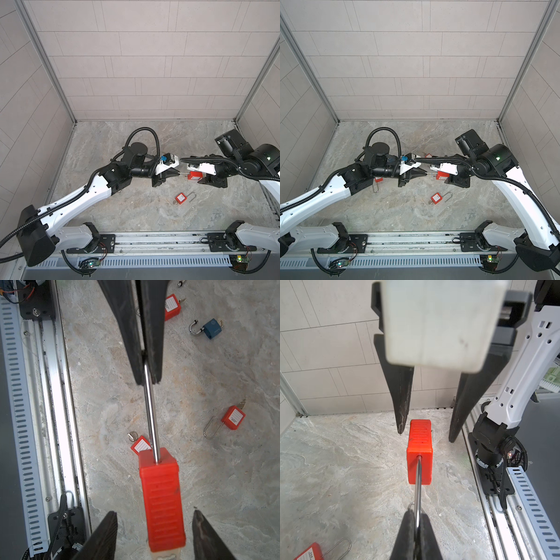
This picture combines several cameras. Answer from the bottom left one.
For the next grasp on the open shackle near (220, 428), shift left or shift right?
It's right for the open shackle near (220, 428).

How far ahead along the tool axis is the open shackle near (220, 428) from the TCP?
About 30.5 cm.

